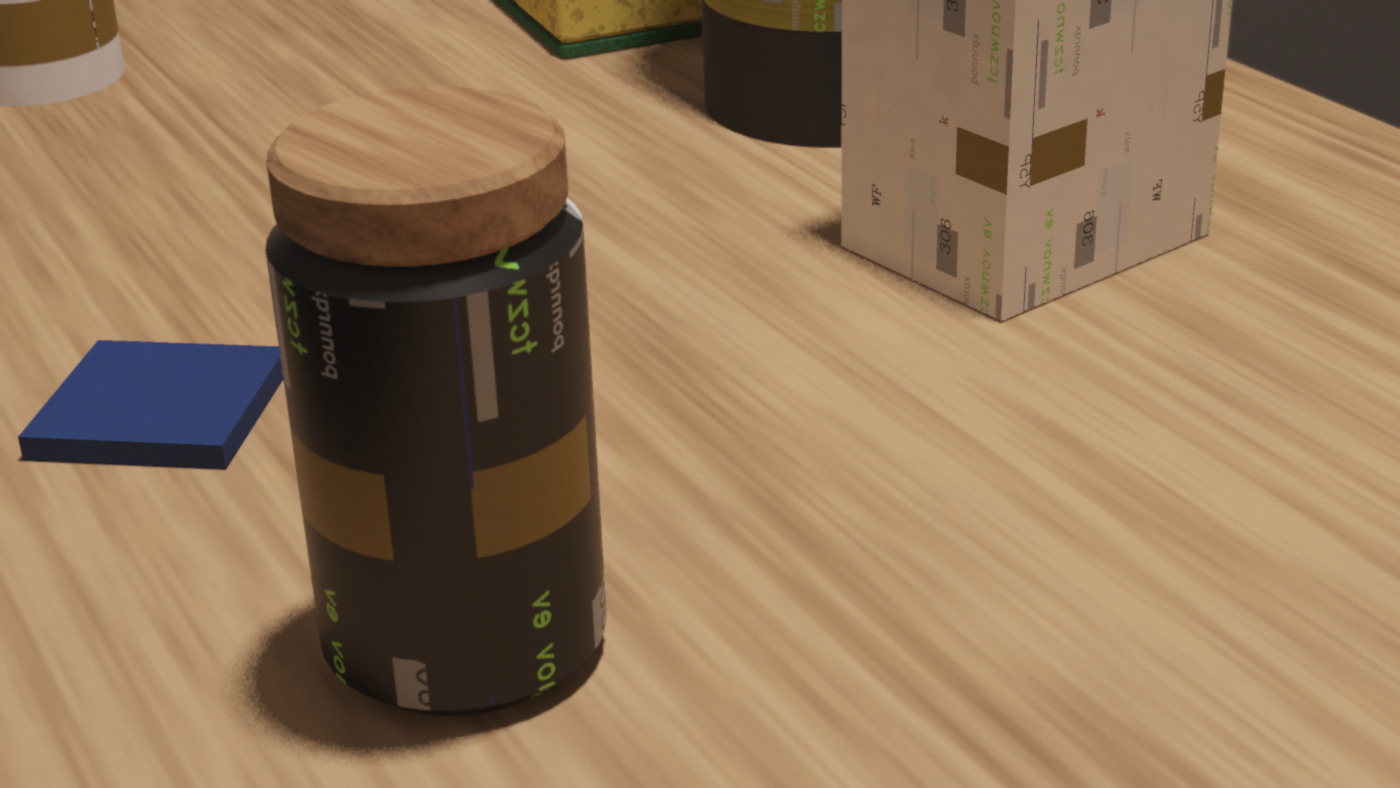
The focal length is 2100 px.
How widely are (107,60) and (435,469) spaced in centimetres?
42.5

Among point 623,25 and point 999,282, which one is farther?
point 623,25

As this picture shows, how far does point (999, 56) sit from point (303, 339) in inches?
9.03

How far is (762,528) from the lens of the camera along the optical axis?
490 mm

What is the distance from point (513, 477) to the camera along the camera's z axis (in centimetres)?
40.2

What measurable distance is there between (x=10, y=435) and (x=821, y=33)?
11.21 inches

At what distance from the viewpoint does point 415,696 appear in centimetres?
42.2

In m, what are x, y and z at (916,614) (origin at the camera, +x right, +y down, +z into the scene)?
(0.047, 0.048, 0.458)

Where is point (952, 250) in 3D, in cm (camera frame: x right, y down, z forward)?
(7.0, -4.0, 58.5)

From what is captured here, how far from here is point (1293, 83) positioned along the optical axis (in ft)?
10.22

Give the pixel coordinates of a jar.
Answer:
(439, 394)

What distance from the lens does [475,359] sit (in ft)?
1.27

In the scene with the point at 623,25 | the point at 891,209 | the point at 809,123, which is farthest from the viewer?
the point at 623,25

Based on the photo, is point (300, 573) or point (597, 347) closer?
point (300, 573)

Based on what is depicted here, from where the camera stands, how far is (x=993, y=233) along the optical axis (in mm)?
570

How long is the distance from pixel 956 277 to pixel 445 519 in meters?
0.23

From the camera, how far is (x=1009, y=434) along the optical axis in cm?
52.6

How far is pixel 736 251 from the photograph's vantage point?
62.5 centimetres
